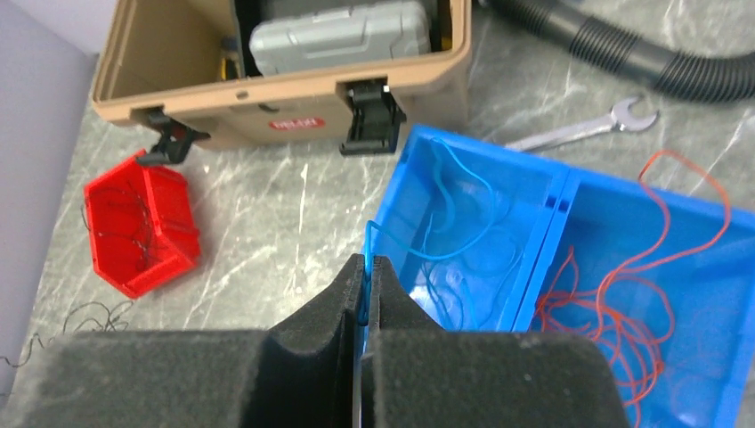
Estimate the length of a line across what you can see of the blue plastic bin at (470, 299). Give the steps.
Actual size ≈ 14.7 cm
Edge pixels: (384, 200), (536, 258)
Size in pixels = √((536 − 384)² + (258 − 200)²) = 163 px
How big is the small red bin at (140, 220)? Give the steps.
Actual size ≈ 18.7 cm
Edge pixels: (124, 161), (155, 287)
Size in pixels = √((155 − 124)² + (287 − 161)²) = 130 px
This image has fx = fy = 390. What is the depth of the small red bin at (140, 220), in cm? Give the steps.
Distance = focal length × actual size ÷ size in pixels = 390 × 18.7 ÷ 130 = 56.1 cm
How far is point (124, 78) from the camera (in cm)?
48.3
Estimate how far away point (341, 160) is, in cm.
53.5
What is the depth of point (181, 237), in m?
0.535
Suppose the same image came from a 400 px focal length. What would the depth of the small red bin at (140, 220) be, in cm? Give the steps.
Distance = focal length × actual size ÷ size in pixels = 400 × 18.7 ÷ 130 = 57.5 cm
